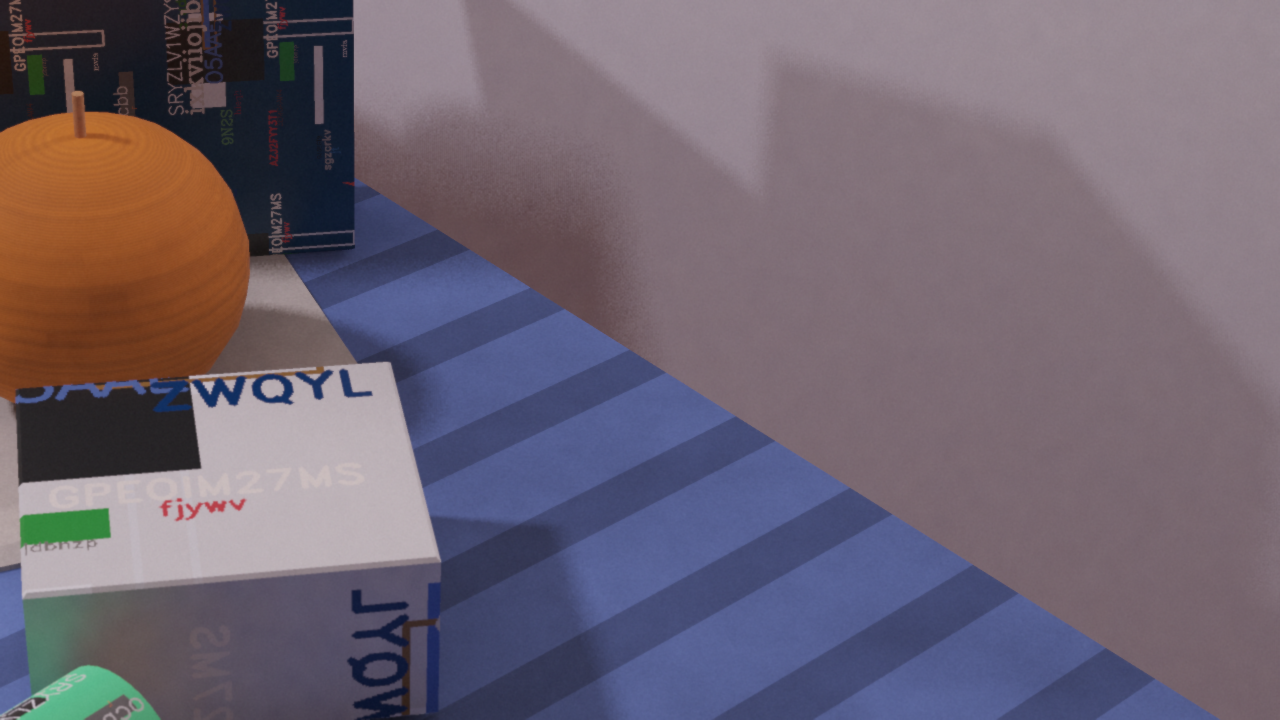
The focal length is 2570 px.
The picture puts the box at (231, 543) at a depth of 19.0 inches.
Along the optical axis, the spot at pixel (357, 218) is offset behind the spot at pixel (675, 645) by 5.5 inches.
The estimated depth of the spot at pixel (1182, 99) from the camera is 33.4 inches.
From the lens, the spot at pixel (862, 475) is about 40.6 inches away.
